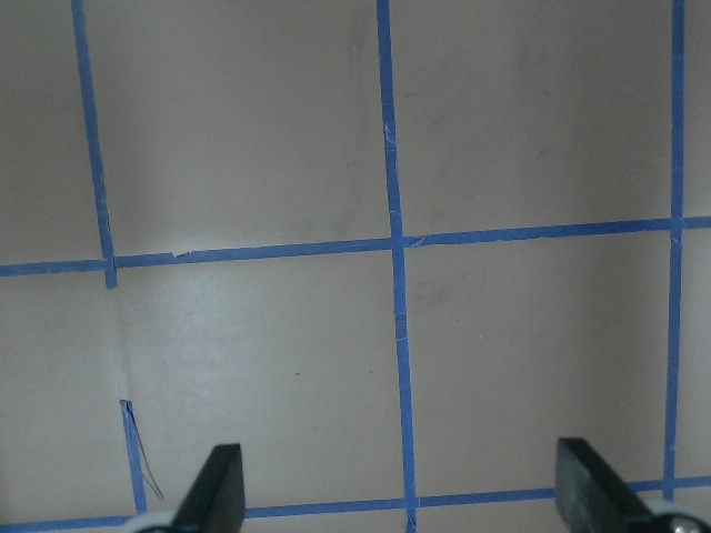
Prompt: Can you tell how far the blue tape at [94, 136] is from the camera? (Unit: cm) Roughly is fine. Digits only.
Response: 43

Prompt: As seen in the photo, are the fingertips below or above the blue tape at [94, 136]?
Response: below

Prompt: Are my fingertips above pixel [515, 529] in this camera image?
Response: yes

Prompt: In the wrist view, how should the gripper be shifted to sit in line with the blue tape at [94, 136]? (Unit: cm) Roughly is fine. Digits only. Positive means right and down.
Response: -23, -14

